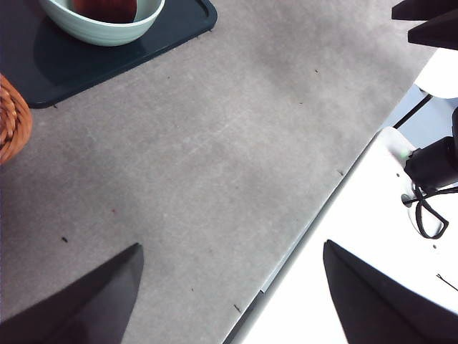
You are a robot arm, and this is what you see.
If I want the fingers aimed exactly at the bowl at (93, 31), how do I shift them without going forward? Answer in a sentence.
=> Move the gripper 12.6 centimeters to the left and 8.6 centimeters up.
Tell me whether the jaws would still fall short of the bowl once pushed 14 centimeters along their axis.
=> Yes
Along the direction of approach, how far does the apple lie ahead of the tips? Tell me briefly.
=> Close to 24.0 centimeters.
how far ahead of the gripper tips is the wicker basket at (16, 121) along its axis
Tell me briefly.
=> Around 11.2 centimeters forward.
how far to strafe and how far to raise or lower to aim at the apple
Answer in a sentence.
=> The move is 12.0 centimeters to the left and 10.6 centimeters up.
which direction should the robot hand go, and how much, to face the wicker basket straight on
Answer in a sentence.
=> That's 14.7 centimeters to the left and 2.6 centimeters up.
